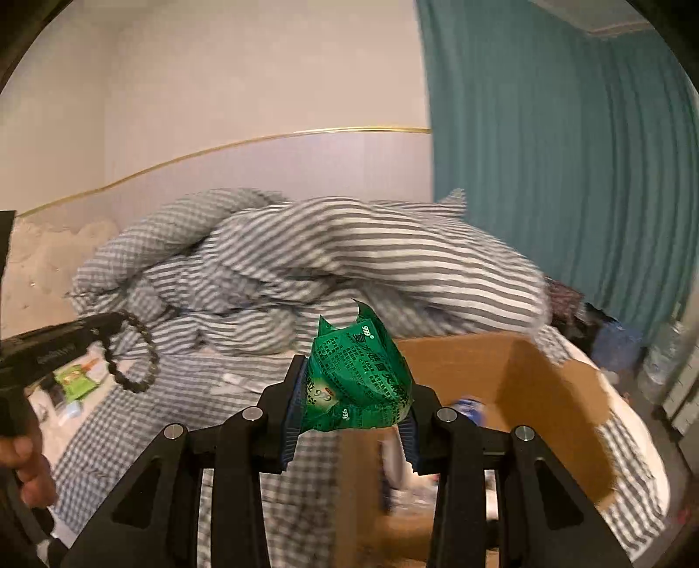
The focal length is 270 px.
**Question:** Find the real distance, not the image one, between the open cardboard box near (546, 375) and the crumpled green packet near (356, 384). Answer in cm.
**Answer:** ~32 centimeters.

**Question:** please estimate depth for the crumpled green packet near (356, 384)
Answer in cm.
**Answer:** ~9 centimeters.

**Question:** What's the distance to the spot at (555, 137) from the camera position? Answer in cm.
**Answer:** ~114 centimeters.

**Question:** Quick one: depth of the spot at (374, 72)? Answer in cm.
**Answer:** ~100 centimeters.

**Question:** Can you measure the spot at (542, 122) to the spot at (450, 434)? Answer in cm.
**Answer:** ~192 centimeters.

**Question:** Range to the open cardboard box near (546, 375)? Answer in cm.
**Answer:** ~27 centimeters.

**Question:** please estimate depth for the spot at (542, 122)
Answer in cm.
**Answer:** ~111 centimeters.

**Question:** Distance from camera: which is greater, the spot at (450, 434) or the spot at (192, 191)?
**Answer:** The spot at (192, 191).

